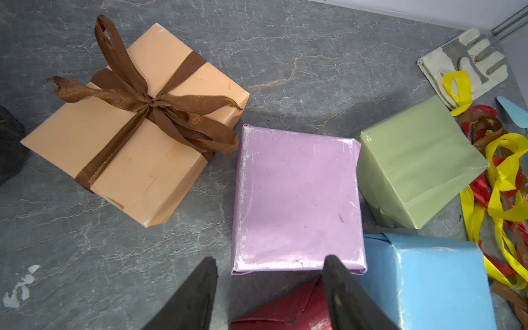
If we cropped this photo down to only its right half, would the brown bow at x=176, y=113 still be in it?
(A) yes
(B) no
(B) no
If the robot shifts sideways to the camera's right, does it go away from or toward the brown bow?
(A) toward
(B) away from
(B) away from
